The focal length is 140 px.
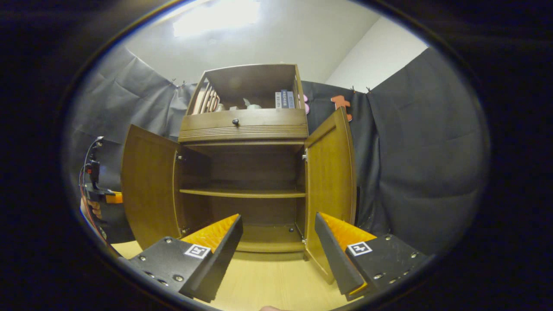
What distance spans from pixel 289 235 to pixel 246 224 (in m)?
0.295

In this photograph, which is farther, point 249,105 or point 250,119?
point 249,105

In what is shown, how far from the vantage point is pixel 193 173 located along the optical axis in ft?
1.889

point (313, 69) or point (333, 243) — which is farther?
point (313, 69)

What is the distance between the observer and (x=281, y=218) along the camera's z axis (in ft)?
2.590

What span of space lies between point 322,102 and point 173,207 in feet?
4.229

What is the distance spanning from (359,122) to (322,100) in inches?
15.60

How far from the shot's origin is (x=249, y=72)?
703 mm

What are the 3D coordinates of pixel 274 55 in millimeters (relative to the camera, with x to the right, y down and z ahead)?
(-49, -2091, 1817)

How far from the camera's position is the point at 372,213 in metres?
0.871

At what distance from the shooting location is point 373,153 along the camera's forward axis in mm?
963

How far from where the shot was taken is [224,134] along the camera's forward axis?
19.60 inches

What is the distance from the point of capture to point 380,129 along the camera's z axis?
37.37 inches

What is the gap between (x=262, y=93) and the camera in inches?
37.49

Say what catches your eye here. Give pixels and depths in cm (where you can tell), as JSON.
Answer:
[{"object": "tabletop", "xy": [267, 285]}, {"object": "cabinet", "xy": [244, 129], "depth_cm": 50.7}]

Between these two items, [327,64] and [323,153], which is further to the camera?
[327,64]

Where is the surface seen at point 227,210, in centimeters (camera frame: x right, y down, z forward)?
(-29.9, 35.2, 75.0)

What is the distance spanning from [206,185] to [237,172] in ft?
0.666
